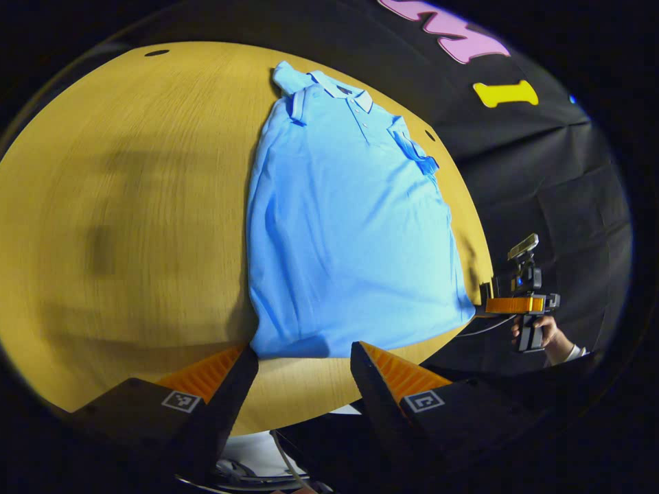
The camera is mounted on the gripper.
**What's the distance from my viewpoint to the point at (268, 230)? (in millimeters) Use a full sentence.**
Along the camera's viewing axis, the point at (268, 230) is 155 mm out.

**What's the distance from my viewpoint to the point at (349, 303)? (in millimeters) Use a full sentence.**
Along the camera's viewing axis, the point at (349, 303) is 184 mm out.

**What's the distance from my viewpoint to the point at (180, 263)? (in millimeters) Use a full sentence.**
Along the camera's viewing axis, the point at (180, 263) is 116 mm out.

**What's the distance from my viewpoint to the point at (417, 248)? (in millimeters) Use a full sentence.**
Along the camera's viewing axis, the point at (417, 248) is 280 mm out.

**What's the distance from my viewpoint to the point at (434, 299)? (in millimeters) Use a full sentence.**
Along the camera's viewing axis, the point at (434, 299) is 279 mm out.

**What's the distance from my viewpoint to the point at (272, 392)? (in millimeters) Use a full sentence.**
Along the camera's viewing axis, the point at (272, 392) is 124 mm out.

